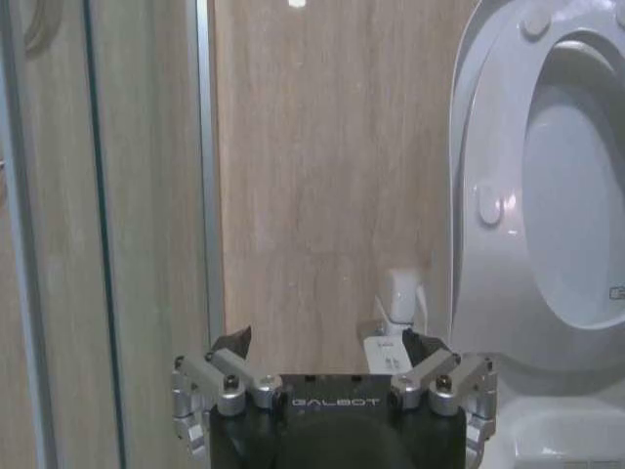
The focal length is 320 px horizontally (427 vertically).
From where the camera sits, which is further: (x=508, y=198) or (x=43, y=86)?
(x=43, y=86)

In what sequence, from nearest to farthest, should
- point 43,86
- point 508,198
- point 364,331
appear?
point 508,198, point 364,331, point 43,86

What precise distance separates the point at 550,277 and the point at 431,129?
0.360 m

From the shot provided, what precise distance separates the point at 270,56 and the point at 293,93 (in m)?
0.084

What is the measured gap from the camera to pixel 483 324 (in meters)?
0.428

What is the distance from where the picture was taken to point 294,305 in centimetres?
77.6

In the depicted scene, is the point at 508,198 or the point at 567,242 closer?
the point at 508,198

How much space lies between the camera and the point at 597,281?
19.46 inches

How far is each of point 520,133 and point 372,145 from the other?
36.1 cm

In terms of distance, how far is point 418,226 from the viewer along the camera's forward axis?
2.524ft

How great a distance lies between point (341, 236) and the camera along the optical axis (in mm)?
764

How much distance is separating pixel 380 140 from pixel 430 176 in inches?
5.41

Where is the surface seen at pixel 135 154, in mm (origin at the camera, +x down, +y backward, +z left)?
(-121, -603, 346)

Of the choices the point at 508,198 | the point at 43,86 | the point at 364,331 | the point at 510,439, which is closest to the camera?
the point at 508,198

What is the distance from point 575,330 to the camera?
0.427 metres

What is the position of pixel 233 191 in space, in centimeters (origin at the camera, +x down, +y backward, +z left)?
(-8.4, -75.2, 19.6)

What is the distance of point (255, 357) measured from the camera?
2.578ft

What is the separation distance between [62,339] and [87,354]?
56mm

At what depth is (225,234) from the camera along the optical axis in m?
0.759

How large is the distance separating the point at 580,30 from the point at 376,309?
50.4 cm

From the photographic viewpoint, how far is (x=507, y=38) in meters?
0.424

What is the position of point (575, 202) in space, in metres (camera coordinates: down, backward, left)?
(-0.042, -0.483, -0.398)
